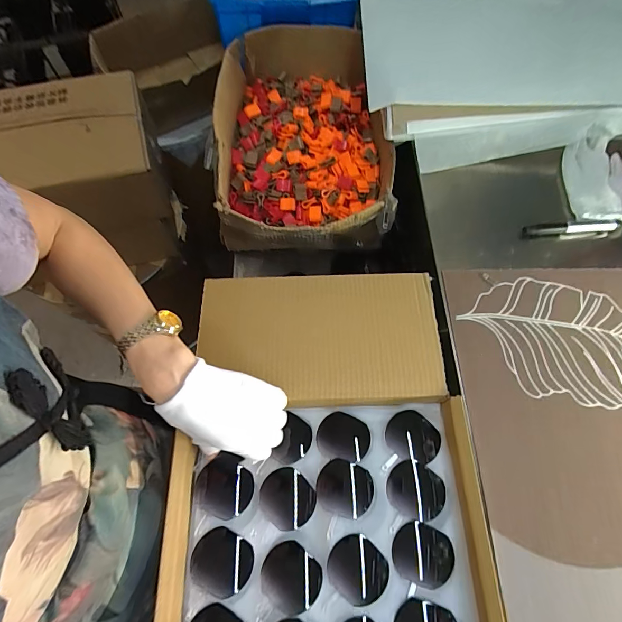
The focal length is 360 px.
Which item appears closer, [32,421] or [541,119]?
[32,421]

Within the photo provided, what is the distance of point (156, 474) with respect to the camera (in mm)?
420

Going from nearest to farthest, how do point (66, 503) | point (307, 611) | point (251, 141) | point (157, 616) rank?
point (66, 503) → point (157, 616) → point (307, 611) → point (251, 141)

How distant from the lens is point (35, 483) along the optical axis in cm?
21.1

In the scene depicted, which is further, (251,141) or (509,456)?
(251,141)

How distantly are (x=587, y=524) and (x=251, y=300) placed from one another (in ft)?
1.445

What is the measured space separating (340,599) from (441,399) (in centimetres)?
23.3

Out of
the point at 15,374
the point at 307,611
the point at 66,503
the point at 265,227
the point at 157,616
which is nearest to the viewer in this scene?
the point at 15,374

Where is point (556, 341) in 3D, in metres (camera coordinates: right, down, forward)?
(0.296, 0.037, 0.426)

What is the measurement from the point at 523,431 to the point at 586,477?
7.2 cm

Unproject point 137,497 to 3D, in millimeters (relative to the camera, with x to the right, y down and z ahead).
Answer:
(-178, 191, 374)

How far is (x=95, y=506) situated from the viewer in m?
0.333

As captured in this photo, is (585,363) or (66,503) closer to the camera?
(66,503)

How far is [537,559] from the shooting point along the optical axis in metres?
0.339

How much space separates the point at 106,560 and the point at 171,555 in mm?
57

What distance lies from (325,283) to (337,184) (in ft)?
0.758

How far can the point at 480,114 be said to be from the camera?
0.528 metres

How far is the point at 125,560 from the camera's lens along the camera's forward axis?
1.155 ft

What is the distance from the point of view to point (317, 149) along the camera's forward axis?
63.8 centimetres

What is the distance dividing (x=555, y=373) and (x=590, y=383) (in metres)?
0.039

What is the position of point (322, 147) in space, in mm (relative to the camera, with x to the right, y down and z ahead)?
(22, -294, 646)

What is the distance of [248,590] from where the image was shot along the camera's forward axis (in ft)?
1.239

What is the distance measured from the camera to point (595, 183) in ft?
1.679
